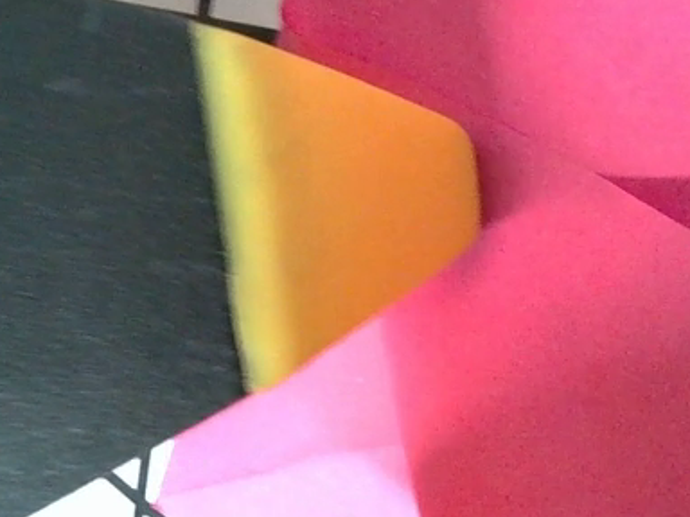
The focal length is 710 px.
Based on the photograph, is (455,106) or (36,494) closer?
(36,494)

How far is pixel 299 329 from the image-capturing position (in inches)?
2.73

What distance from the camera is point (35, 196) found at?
65mm

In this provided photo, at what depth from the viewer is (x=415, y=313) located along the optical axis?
104 mm

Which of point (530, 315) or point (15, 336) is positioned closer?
point (15, 336)

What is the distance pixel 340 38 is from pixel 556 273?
47 mm

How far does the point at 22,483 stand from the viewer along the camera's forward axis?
0.067m

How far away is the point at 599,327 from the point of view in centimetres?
8.7

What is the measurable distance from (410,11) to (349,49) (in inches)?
0.45

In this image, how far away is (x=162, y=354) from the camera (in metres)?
0.067

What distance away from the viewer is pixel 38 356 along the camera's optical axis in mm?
66

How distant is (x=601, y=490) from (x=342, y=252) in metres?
0.047

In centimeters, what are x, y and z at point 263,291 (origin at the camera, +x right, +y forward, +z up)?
(-0.8, 6.8, -0.3)

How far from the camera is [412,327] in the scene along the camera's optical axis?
10.4 cm

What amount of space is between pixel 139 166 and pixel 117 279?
1.1 cm

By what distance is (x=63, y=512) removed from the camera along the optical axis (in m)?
0.174

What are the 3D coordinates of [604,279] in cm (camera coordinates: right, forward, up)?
(3.1, 8.7, -0.3)

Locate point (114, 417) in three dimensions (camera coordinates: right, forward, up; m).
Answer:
(-0.022, 0.067, -0.015)

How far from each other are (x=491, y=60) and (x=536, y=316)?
3.3cm

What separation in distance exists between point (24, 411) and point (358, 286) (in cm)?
3.6

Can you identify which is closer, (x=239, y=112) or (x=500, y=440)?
(x=239, y=112)
